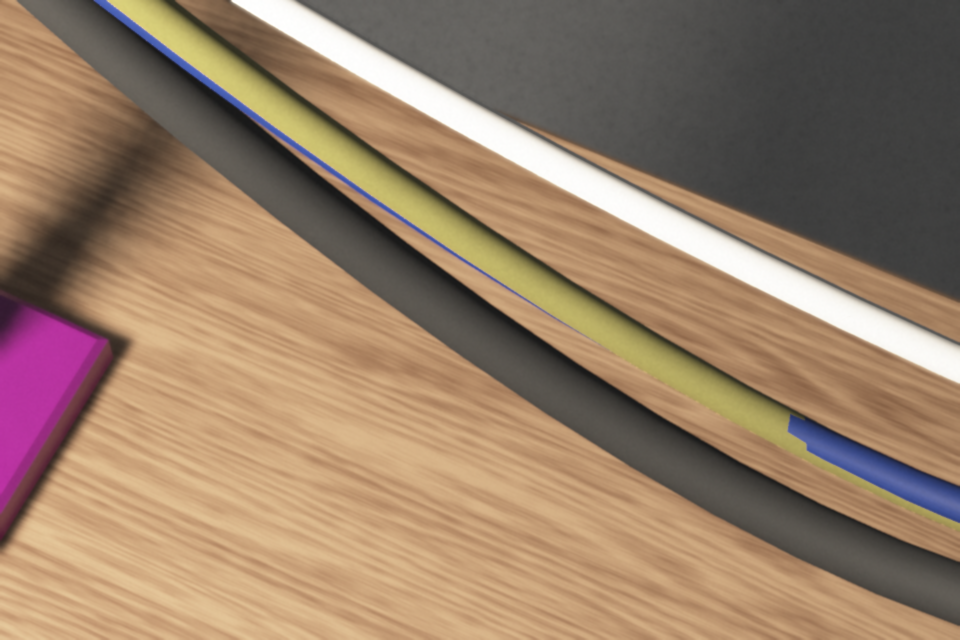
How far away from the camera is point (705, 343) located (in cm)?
83.9

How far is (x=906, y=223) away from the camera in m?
1.808

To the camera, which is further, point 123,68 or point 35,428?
point 35,428

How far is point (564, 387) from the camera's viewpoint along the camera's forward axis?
621 millimetres

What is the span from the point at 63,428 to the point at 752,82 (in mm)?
1073

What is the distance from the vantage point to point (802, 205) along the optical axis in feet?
5.953

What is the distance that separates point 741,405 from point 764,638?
224 mm

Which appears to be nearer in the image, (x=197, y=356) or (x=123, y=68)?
(x=123, y=68)

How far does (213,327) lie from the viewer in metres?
0.843

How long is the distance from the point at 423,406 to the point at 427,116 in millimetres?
88

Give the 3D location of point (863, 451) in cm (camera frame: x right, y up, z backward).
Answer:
(7.1, -2.4, -58.7)

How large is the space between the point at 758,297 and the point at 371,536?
0.403 ft

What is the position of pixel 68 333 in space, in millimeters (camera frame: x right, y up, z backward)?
(-107, -4, -827)

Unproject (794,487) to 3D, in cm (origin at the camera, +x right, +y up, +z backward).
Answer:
(8.1, -4.3, -82.1)

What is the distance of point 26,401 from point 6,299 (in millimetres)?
30

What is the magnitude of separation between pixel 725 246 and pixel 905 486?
72 millimetres

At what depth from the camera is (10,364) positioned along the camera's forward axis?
2.700 ft

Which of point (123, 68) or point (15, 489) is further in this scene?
point (15, 489)

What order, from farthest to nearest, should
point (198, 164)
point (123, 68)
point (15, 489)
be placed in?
point (198, 164) > point (15, 489) > point (123, 68)

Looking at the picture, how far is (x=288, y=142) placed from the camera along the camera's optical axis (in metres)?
0.582

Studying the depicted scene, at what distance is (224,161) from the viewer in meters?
0.598

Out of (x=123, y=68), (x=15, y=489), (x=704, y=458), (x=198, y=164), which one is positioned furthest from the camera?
(x=198, y=164)

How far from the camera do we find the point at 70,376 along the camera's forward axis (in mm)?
821
